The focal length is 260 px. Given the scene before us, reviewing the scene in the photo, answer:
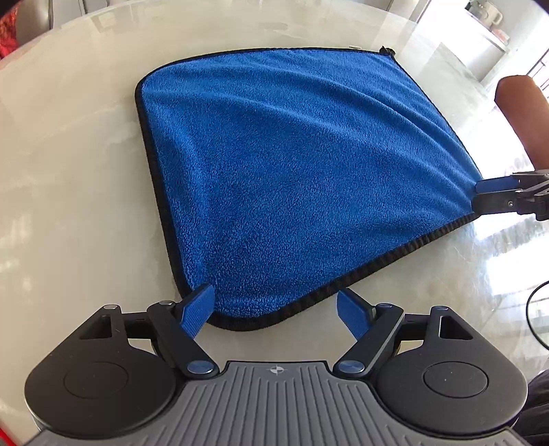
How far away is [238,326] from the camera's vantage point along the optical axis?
14.9cm

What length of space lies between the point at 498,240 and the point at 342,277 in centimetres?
23.0

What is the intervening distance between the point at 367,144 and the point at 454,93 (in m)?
0.30

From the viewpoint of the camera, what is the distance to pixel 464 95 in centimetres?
33.0

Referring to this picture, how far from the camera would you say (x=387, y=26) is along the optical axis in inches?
14.39

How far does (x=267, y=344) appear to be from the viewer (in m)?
0.15

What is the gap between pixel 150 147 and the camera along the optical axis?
175 mm

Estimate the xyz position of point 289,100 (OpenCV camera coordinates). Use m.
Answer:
(0.013, -0.118, 0.213)

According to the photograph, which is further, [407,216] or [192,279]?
[407,216]

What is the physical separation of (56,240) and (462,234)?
0.36m

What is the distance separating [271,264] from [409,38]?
54.3 centimetres

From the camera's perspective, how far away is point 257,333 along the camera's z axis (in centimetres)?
15.2

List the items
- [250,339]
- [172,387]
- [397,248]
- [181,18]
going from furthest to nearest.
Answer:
[181,18], [397,248], [250,339], [172,387]

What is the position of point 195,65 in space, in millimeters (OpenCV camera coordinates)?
(-80, -166, 213)

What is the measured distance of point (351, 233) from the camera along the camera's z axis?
180mm

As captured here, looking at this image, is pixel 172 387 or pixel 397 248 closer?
pixel 172 387

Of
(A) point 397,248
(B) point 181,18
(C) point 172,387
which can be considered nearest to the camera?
(C) point 172,387

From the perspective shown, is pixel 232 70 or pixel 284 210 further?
pixel 232 70

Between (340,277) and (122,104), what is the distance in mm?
240

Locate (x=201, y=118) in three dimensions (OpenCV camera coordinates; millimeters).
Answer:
(-60, -91, 190)

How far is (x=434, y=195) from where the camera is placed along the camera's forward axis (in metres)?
0.21

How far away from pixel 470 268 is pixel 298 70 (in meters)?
0.27

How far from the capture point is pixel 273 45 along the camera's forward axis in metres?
0.26
